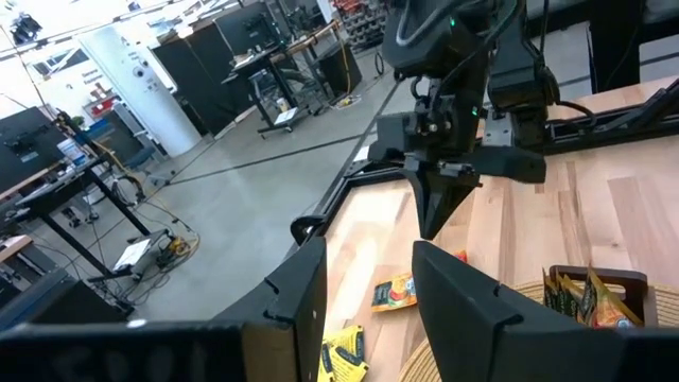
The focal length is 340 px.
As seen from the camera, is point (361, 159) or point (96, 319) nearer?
point (361, 159)

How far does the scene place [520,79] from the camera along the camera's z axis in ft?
1.612

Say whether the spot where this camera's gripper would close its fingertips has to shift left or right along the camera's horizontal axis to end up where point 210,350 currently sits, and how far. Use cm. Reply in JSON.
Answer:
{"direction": "left", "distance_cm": 2.4}

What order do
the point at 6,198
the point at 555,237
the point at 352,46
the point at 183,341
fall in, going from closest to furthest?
1. the point at 183,341
2. the point at 555,237
3. the point at 6,198
4. the point at 352,46

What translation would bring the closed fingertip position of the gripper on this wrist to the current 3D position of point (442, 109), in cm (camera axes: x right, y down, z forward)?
(8.4, -9.8, 21.1)

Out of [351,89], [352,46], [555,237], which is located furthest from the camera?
[352,46]

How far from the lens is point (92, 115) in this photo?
488.4 cm

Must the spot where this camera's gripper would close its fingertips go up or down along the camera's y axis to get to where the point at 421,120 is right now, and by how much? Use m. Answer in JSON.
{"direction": "up", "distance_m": 0.083}

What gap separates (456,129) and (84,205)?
5.882 metres

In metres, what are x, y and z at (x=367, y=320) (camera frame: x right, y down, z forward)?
(0.033, 0.166, 0.450)

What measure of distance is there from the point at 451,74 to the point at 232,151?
15.942ft

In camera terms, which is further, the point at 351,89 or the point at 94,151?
the point at 351,89

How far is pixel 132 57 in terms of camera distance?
16.228 feet

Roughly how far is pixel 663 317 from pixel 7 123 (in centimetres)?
342.7

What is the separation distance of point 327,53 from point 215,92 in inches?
77.22

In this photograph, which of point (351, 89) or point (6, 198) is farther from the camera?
point (351, 89)

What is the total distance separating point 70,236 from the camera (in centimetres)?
273.3

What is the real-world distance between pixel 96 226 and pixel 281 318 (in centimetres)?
520.8

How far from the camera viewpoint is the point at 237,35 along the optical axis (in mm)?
4035

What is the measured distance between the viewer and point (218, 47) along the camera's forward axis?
500.8cm

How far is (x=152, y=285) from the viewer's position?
8.915 feet

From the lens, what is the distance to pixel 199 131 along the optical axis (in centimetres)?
571.6

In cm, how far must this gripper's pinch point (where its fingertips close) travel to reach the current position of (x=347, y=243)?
50.0

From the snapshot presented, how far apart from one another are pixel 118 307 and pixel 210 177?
2118mm

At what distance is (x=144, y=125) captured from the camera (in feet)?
17.209

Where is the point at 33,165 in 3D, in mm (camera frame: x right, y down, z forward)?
(-2250, -213, 2473)

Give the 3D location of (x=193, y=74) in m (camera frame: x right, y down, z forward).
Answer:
(-2.221, -1.781, 5.095)
